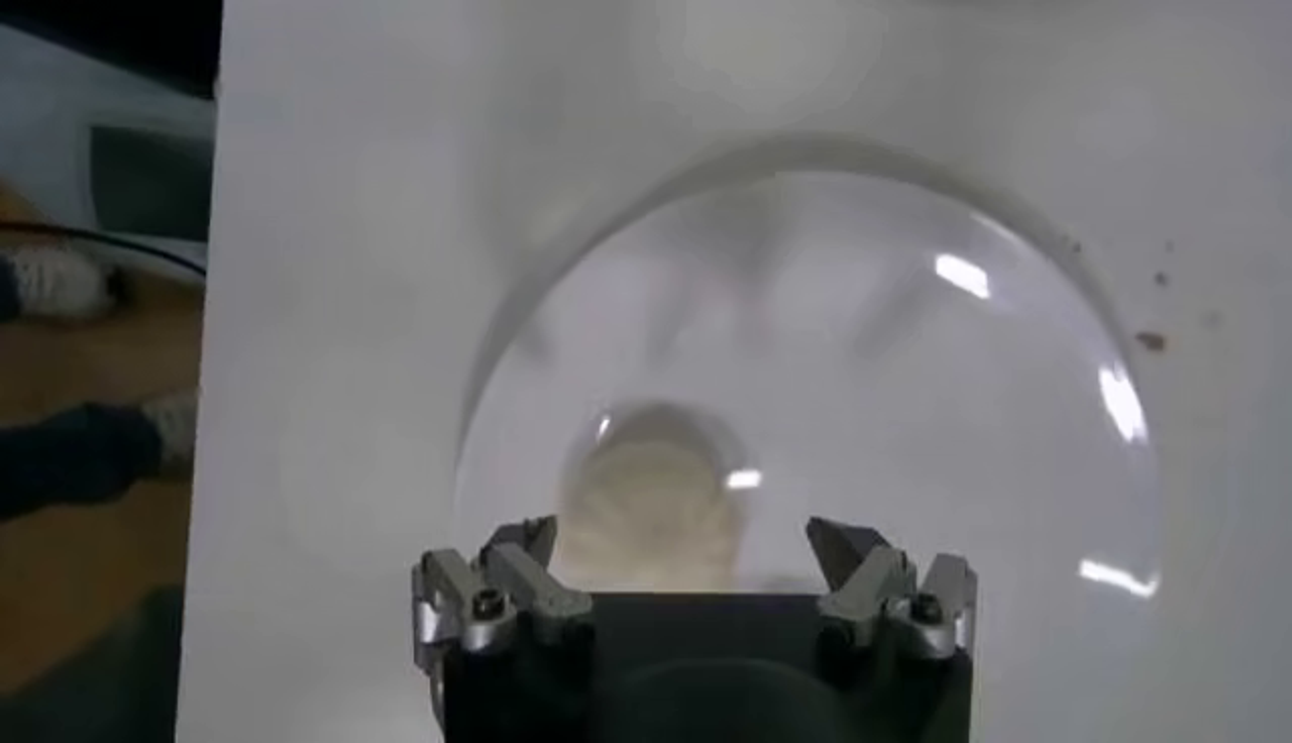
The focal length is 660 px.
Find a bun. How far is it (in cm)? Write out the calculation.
Position in the image: (644, 495)
Edge pixels: (560, 515), (741, 515)
Span in the image = 741 - 560 = 181 px
Actual span ≈ 8.5 cm
Distance = focal length · actual span / span in the image = 660 · 8.5 / 181 = 31.0 cm
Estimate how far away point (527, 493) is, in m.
0.301
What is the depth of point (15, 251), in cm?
100.9
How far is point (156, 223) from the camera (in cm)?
80.8
